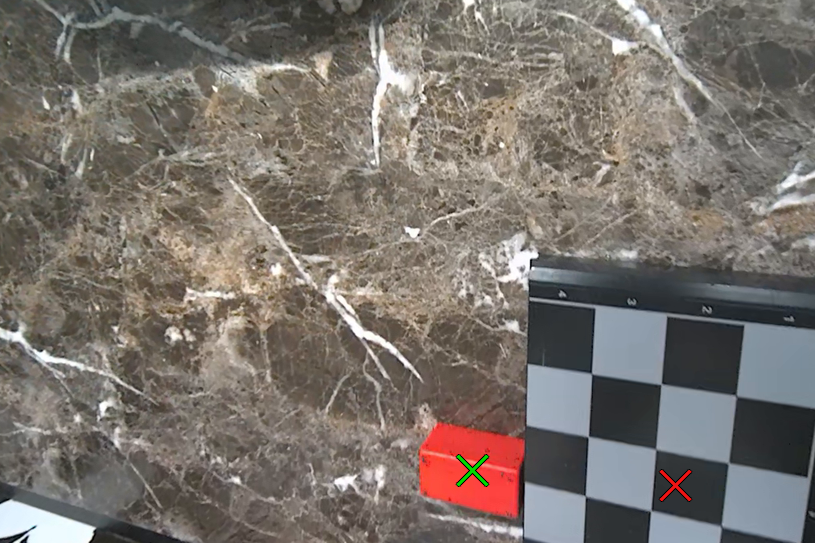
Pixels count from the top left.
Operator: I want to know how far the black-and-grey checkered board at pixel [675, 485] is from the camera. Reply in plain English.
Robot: The camera depth at the black-and-grey checkered board at pixel [675, 485] is 0.259 m.
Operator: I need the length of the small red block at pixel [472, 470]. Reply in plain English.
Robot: The object referred to as the small red block at pixel [472, 470] is roughly 0.057 m long.
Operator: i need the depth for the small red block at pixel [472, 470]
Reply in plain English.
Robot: The small red block at pixel [472, 470] has a depth from the camera of 0.296 m.
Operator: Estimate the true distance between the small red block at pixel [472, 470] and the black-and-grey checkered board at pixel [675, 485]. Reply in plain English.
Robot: Taking depth into account, the small red block at pixel [472, 470] and the black-and-grey checkered board at pixel [675, 485] are 0.103 m apart.
